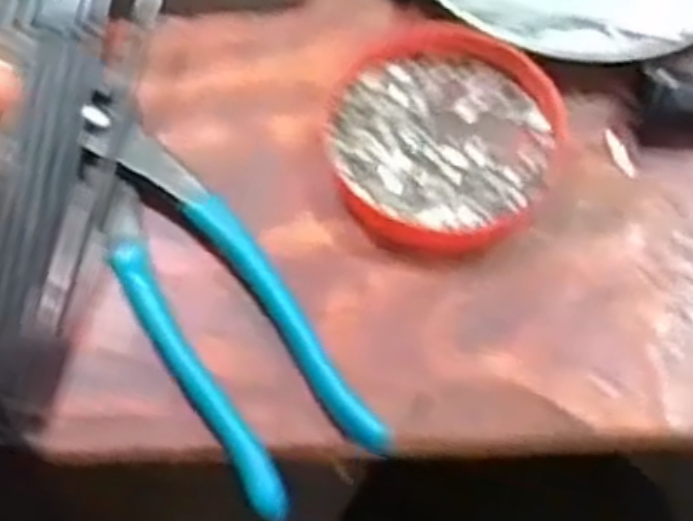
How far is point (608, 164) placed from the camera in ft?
1.27

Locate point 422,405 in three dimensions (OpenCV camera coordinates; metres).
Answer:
(0.023, 0.045, 0.345)

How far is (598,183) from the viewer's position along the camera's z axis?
0.38 meters

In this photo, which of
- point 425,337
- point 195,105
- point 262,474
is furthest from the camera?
point 195,105

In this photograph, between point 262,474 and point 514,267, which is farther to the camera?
point 514,267

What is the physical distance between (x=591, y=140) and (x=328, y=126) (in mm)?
93

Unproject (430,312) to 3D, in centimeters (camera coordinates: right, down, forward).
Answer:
(2.8, 1.7, 36.2)

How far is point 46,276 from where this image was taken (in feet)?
1.18

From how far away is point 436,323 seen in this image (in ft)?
1.18

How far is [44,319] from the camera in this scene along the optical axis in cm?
35.6

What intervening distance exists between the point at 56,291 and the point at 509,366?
0.493 ft

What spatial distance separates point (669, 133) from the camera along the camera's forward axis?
1.285ft

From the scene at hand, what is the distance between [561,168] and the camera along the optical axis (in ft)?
1.26

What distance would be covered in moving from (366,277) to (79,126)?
111 mm

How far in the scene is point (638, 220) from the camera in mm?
378

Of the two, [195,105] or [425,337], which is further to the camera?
[195,105]

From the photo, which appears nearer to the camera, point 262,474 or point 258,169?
point 262,474

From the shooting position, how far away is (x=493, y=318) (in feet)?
1.19

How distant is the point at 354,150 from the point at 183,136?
0.06m

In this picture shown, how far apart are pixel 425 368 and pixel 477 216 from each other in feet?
0.18

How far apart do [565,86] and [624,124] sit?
0.03 m

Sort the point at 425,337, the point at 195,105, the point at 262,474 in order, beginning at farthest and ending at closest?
the point at 195,105
the point at 425,337
the point at 262,474

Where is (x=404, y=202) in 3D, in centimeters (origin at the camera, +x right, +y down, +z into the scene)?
(2.0, -2.0, 37.5)
